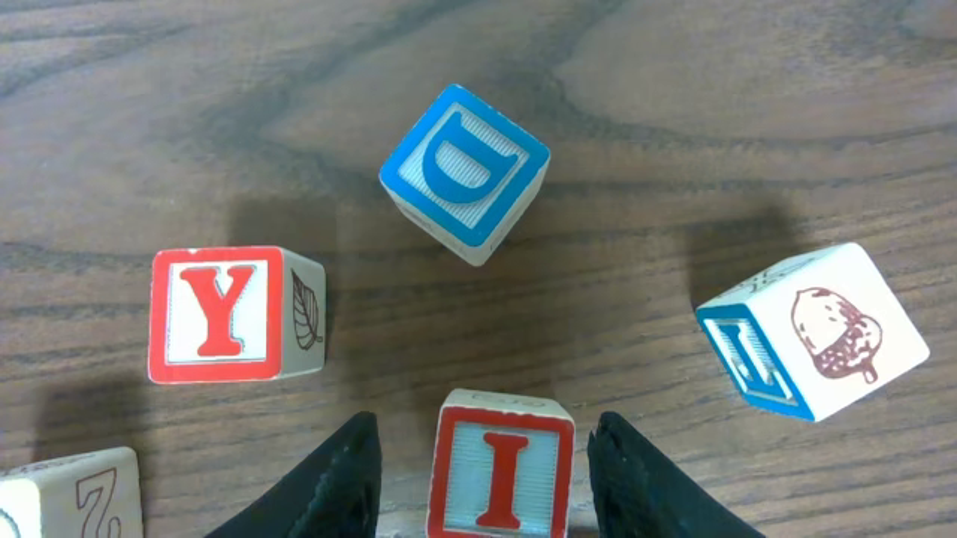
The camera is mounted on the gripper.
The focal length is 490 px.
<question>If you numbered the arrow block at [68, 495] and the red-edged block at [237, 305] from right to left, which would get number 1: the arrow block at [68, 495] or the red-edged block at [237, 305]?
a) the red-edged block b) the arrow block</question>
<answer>a</answer>
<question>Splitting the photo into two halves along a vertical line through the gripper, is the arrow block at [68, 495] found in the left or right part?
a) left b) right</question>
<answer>a</answer>
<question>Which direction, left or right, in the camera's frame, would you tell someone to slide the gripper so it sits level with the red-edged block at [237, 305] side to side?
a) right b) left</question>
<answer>b</answer>
